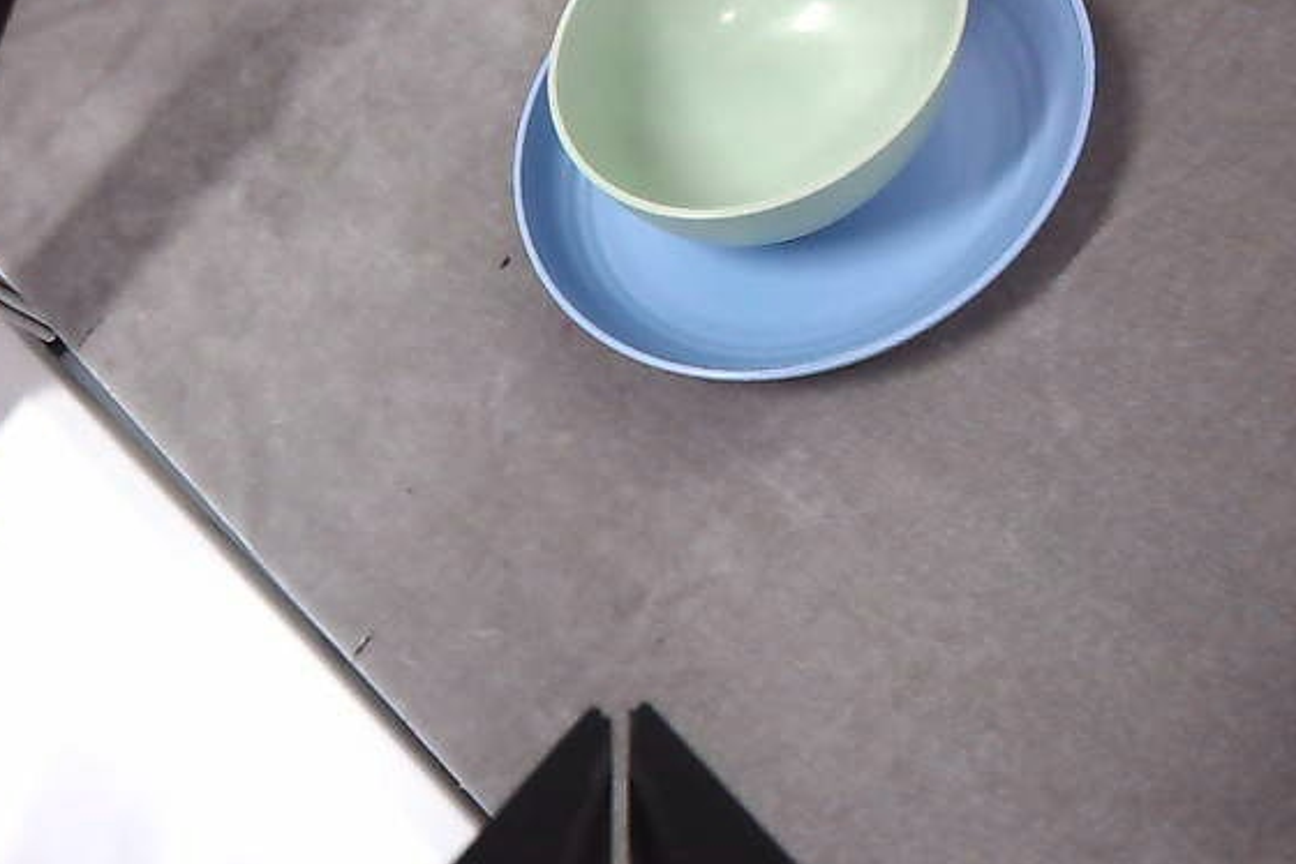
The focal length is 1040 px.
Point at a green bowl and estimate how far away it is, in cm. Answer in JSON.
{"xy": [747, 84], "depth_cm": 39.8}
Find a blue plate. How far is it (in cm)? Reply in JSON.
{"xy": [814, 303], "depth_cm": 36.0}
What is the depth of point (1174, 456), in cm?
30.4
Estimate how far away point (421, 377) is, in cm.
41.2
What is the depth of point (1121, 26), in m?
0.353
